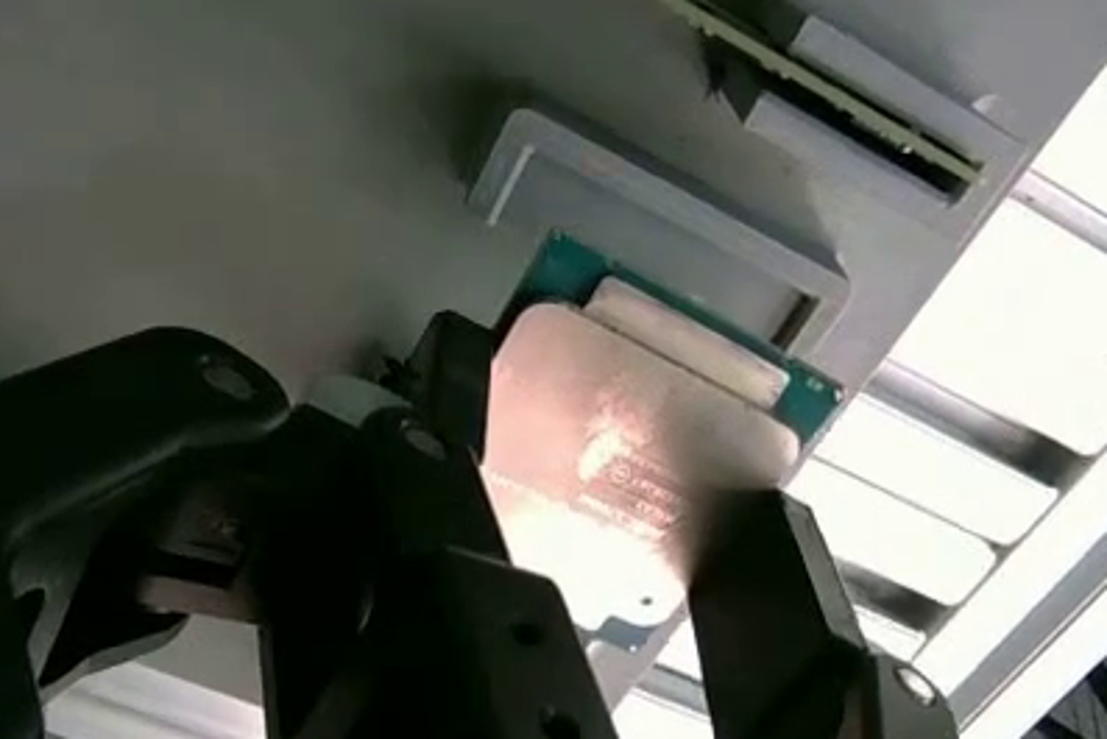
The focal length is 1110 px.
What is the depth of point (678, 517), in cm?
15.1
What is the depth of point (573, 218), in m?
0.16
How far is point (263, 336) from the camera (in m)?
0.18
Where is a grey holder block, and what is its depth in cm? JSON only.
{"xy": [550, 177], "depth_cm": 15.7}
